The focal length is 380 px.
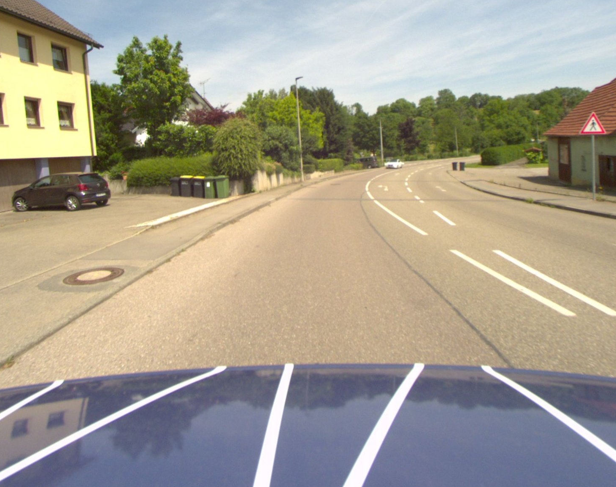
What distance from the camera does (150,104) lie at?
19107mm

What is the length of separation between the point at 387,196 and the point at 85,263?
15.9 m

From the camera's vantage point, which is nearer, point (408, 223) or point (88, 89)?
point (408, 223)

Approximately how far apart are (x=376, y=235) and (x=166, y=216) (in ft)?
23.1

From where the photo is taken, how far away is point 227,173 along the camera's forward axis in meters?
18.2

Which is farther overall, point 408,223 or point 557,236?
point 408,223

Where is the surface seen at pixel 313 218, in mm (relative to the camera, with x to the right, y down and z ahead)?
(134, -841, 12389)

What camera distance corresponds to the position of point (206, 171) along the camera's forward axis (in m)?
18.4

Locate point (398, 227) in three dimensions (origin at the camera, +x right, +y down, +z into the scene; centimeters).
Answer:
(243, -49, 1063)

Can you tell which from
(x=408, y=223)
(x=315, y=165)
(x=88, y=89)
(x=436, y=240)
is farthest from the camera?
(x=315, y=165)

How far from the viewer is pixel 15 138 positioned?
575 inches

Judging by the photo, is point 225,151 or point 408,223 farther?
point 225,151

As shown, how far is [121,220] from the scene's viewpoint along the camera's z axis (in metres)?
12.1

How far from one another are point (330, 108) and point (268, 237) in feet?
126

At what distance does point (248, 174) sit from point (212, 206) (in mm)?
4559

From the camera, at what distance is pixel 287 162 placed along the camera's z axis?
1029 inches

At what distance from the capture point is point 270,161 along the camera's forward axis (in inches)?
989

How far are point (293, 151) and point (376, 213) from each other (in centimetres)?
1479

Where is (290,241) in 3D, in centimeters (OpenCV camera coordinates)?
(-42, -7, 864)

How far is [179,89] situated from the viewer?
20.2 meters

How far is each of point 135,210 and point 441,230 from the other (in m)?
11.1

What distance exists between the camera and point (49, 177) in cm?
1671

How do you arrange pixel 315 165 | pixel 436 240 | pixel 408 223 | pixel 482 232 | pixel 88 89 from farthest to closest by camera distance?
pixel 315 165, pixel 88 89, pixel 408 223, pixel 482 232, pixel 436 240
